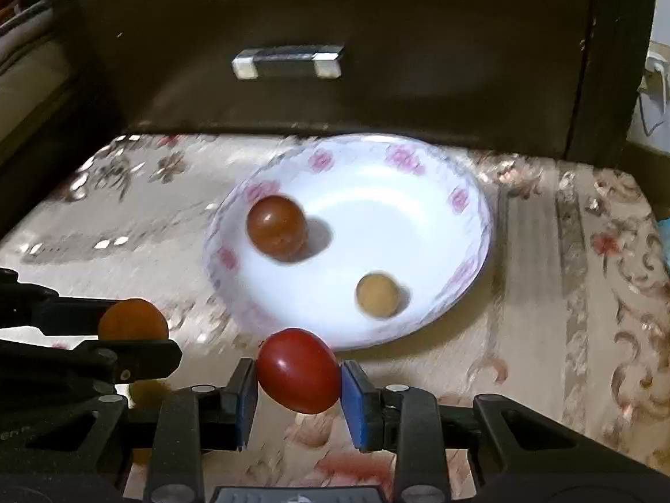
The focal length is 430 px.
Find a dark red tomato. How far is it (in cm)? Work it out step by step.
Pixel: (297, 369)
Endpoints: (298, 328), (298, 411)
Span in the image = 411 - 328 = 83 px
Physical span ≈ 2.7 cm
Depth = focal length * physical span / span in the image = 430 * 2.7 / 83 = 14.0 cm
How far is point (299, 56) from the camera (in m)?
0.29
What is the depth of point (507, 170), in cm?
29.3
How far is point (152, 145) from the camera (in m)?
0.41
